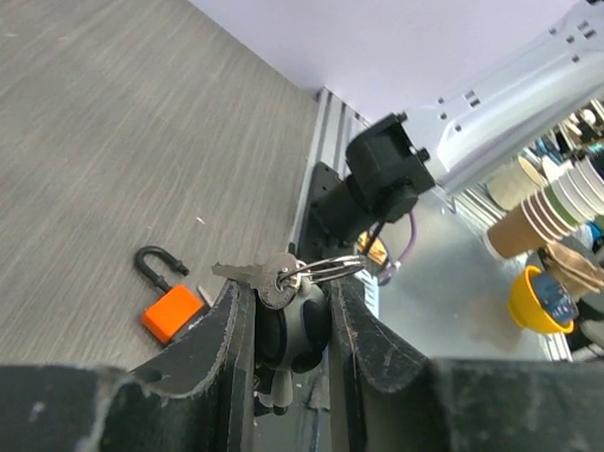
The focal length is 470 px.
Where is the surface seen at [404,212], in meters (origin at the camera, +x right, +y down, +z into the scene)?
(0.104, -0.014, 0.471)

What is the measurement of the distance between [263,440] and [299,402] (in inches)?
1.94

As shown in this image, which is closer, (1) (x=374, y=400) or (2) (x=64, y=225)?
(1) (x=374, y=400)

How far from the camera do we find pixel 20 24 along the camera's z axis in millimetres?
424

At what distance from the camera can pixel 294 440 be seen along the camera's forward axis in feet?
1.189

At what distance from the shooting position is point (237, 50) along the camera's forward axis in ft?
2.158

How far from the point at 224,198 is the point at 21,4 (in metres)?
0.264

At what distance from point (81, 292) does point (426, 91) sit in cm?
62.6

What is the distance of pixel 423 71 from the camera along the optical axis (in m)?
0.736

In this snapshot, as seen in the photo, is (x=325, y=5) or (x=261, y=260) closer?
(x=261, y=260)

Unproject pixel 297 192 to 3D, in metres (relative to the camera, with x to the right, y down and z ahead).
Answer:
(-0.005, -0.040, 0.558)

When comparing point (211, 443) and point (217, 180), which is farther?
point (217, 180)

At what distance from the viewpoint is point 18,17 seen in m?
0.428

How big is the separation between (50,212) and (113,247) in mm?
51

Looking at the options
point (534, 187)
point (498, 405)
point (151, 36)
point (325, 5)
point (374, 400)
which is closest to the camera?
point (498, 405)

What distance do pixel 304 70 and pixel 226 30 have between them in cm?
13.7

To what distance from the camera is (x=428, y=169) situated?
438mm

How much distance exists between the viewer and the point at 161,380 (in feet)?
0.226

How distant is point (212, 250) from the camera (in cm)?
42.1

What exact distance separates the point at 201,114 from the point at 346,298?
446 mm

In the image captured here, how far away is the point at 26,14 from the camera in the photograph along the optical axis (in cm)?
43.6

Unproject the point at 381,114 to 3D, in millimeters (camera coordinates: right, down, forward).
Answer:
(137, -191, 796)

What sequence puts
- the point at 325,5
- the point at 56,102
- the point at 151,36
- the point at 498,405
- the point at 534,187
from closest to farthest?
the point at 498,405
the point at 56,102
the point at 151,36
the point at 325,5
the point at 534,187
